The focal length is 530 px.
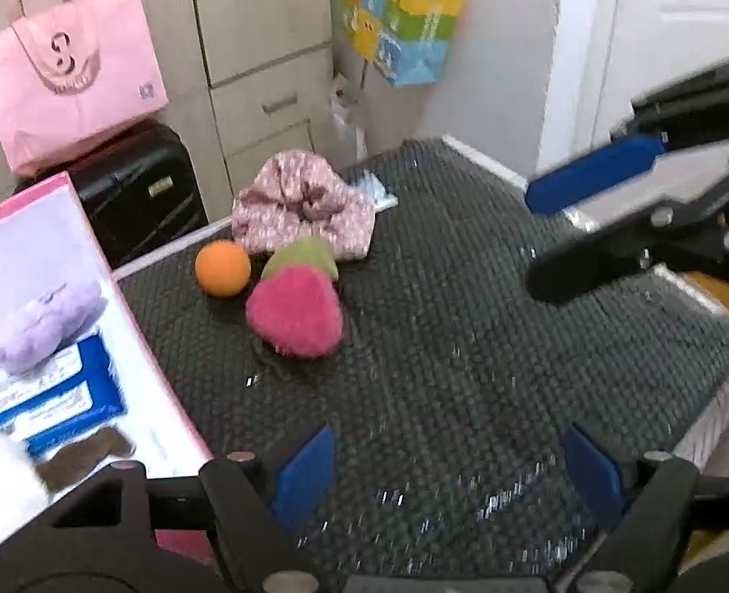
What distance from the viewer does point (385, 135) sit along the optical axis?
4.145 ft

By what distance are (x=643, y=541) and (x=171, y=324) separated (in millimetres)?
368

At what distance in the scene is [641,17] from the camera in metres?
0.79

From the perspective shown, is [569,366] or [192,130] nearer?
[569,366]

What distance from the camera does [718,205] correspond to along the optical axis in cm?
10.9

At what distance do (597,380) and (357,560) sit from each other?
0.19m

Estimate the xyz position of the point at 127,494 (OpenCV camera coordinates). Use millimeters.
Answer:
(-46, 36, 88)

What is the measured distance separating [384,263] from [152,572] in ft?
1.19

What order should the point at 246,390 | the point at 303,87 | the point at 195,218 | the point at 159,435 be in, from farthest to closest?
1. the point at 303,87
2. the point at 195,218
3. the point at 246,390
4. the point at 159,435

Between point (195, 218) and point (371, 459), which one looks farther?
point (195, 218)

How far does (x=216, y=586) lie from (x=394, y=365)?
0.29 m

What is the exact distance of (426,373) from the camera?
336 mm

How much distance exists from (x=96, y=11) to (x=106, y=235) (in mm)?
405

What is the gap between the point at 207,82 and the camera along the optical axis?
108.6cm

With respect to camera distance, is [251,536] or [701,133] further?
[701,133]

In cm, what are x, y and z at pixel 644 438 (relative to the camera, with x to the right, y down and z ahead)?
(16.6, 8.6, 28.0)

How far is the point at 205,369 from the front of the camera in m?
0.35

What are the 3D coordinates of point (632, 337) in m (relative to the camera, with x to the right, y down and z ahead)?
(0.187, 0.029, 0.339)

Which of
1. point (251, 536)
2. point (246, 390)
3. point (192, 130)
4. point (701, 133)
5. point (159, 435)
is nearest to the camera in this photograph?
point (251, 536)

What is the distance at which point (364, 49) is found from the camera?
3.215ft

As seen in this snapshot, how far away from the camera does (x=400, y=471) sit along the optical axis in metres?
0.29

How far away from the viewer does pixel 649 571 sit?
0.06 m

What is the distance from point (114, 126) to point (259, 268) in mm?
627
